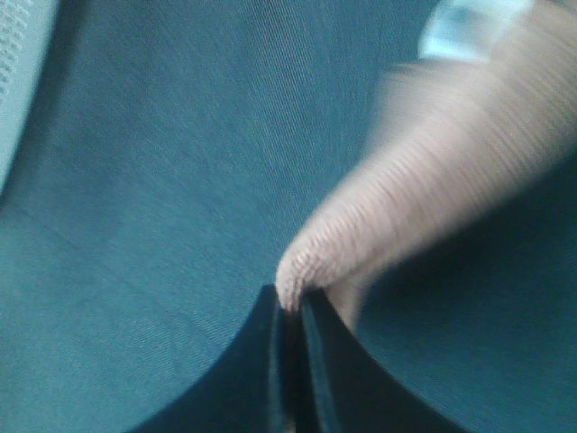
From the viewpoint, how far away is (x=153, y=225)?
0.358 m

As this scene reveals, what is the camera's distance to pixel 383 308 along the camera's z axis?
0.901ft

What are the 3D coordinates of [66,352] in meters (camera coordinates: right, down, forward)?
(-0.188, 0.127, 0.384)

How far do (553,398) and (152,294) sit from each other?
0.892 ft

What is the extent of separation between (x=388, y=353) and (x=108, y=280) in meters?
0.233

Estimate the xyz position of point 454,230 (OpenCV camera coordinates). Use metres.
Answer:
(0.095, 0.017, 0.259)

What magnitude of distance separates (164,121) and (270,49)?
0.335ft

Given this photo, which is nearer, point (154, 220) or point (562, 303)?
point (562, 303)

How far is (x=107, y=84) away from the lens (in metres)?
0.380

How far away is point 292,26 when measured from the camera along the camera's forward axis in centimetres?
31.8

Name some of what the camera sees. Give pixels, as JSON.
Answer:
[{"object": "towel", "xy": [433, 199]}]

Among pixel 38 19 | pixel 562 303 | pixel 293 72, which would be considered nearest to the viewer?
pixel 562 303

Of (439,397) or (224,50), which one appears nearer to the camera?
(439,397)

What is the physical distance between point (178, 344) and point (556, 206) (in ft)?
0.875

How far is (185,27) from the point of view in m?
0.353

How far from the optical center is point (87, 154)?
38.5cm

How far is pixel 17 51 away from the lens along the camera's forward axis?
37.4 cm

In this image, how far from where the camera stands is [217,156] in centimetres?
33.3
